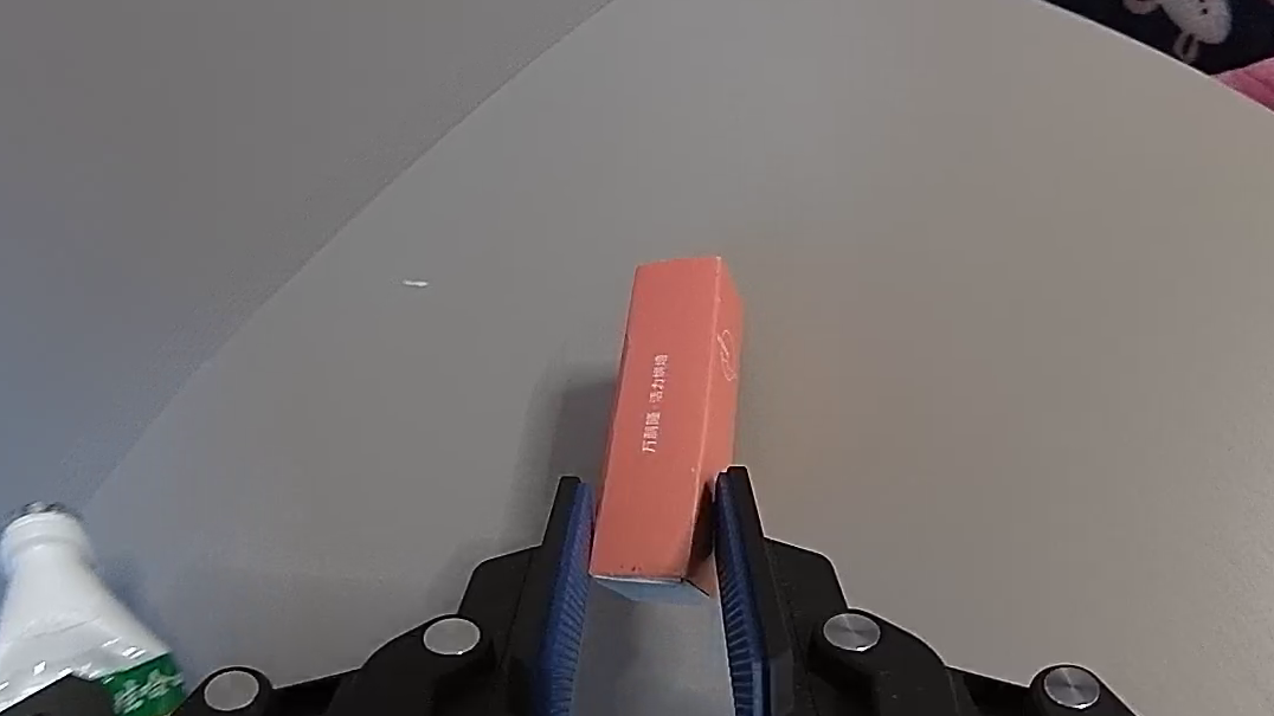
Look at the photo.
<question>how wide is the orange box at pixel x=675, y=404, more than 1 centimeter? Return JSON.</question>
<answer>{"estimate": true}</answer>
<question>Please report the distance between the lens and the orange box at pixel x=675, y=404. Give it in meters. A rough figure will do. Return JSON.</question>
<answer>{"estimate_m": 0.13}</answer>
